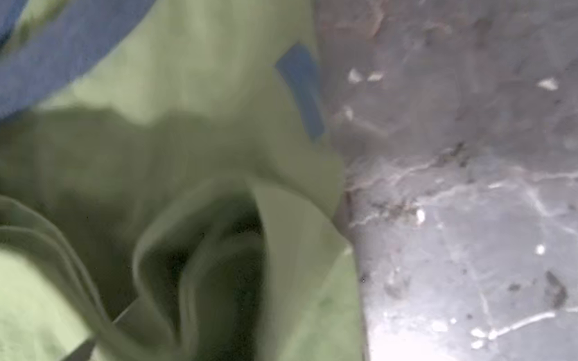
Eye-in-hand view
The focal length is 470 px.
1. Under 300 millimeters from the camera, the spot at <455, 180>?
yes
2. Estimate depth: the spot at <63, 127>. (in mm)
144
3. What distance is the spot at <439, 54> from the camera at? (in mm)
134
